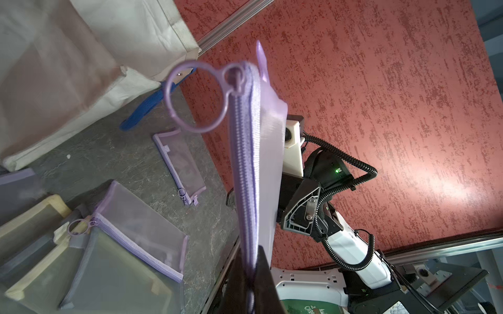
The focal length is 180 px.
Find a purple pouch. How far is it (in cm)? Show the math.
Location: (124, 217)
Edges: (132, 252), (159, 214)
Span in pixels = sqrt((159 - 132)**2 + (252 - 214)**2) = 47 px
Physical span ~ 10.1 cm
Depth = focal length * physical span / span in pixels = 180 * 10.1 / 47 = 38.7 cm
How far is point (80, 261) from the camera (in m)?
0.26
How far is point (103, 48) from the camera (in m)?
0.17
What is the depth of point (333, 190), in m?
0.30
